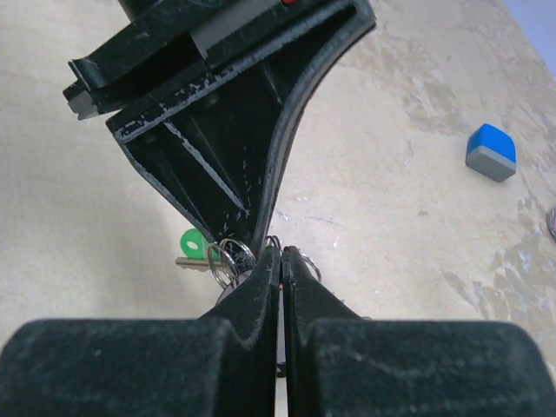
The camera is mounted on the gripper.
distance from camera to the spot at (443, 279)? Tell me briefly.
The range from the camera to the spot at (443, 279) is 30 cm.
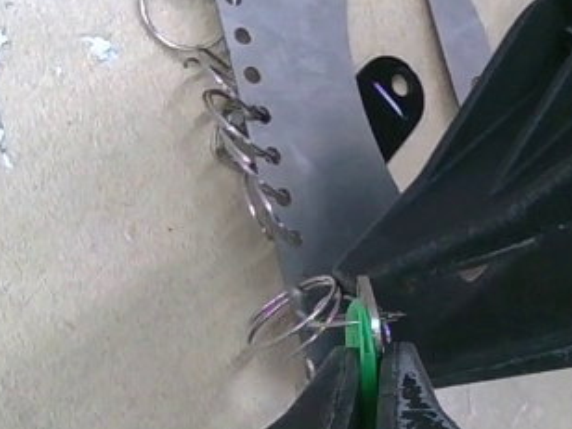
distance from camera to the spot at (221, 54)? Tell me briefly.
The range from the camera to the spot at (221, 54) is 20 cm.
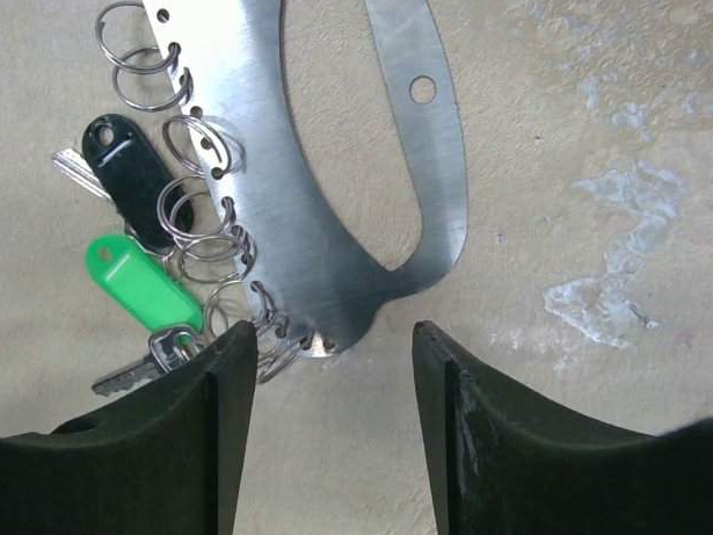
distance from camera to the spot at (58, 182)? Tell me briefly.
The range from the camera to the spot at (58, 182) is 17 cm.
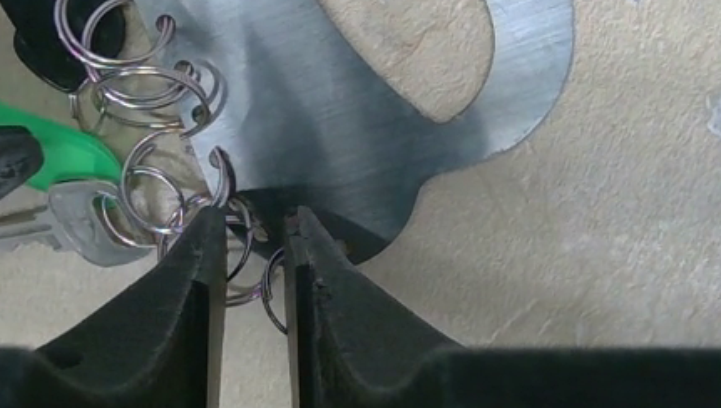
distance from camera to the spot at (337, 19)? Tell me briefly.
The range from the camera to the spot at (337, 19) is 14 cm.
